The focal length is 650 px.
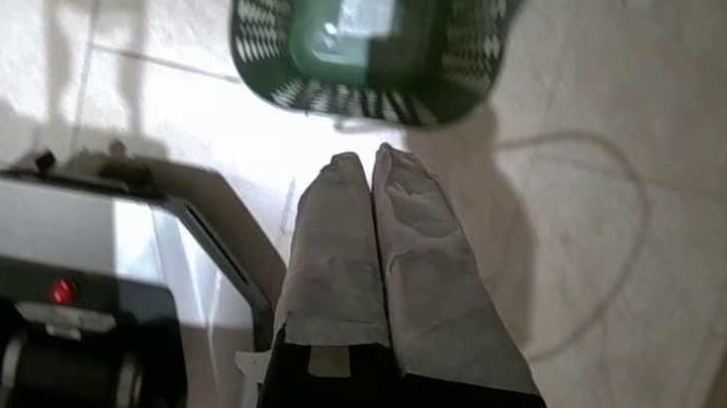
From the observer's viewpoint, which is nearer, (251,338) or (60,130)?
(251,338)

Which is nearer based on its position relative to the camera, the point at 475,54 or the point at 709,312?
the point at 475,54

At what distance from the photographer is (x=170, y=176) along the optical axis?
3.174ft

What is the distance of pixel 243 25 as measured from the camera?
2.131 feet

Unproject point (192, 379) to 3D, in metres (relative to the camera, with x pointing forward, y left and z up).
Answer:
(0.748, 0.201, -0.203)

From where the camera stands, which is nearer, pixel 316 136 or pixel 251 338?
pixel 251 338

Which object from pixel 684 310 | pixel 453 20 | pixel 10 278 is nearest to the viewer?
pixel 10 278

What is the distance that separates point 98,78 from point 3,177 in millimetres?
283

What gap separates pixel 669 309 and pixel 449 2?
579 millimetres

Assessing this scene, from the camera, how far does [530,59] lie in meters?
0.956

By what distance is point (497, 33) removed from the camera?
0.664 m

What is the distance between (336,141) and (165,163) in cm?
25.9

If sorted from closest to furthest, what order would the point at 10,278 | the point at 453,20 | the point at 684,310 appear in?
the point at 10,278 < the point at 453,20 < the point at 684,310

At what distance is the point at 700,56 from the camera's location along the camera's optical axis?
96.1 cm

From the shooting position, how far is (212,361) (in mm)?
749

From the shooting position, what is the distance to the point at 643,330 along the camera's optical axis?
3.421ft

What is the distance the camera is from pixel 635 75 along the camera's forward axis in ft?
3.161

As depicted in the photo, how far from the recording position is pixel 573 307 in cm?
102.9

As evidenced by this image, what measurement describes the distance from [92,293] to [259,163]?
0.328m

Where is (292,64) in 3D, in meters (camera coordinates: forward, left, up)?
(0.915, 0.103, 0.199)

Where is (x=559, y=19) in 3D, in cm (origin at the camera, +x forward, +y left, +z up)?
(94.8, -27.6, 26.4)

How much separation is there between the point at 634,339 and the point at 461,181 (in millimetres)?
374

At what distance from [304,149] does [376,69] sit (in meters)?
0.158
